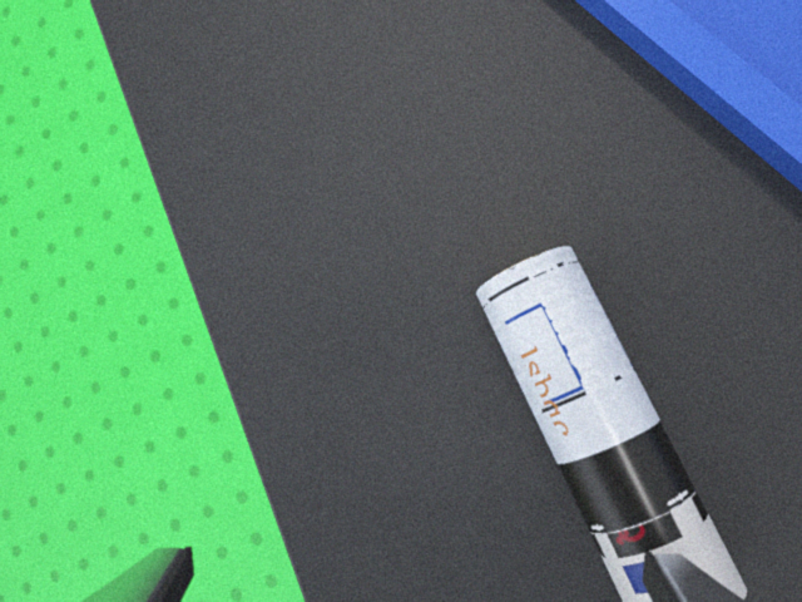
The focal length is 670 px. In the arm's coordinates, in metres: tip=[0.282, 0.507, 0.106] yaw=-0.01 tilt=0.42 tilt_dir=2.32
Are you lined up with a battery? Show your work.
Battery: at (600, 423)
Where the gripper would land: (464, 511)
Offset right in the picture ≈ 0.030 m
Offset up in the picture ≈ 0.023 m
Picture right, in the arm's axes = (cos(yaw), sin(yaw)) = (cos(-0.01), sin(-0.01)) = (1.000, -0.010)
Picture up, in the arm's axes = (-sin(yaw), cos(yaw)) = (0.010, 1.000)
Move = offset right × picture right + offset up × picture up = 0.030 × (1.000, -0.010) + 0.023 × (0.010, 1.000) = (0.030, 0.023) m
New position = tip + move = (0.282, 0.507) + (0.030, 0.023) = (0.312, 0.530) m
Distance to move = √(0.030² + 0.023²) = 0.038 m
Lined up (within 0.02 m)? 0.038 ≥ 0.02, so no
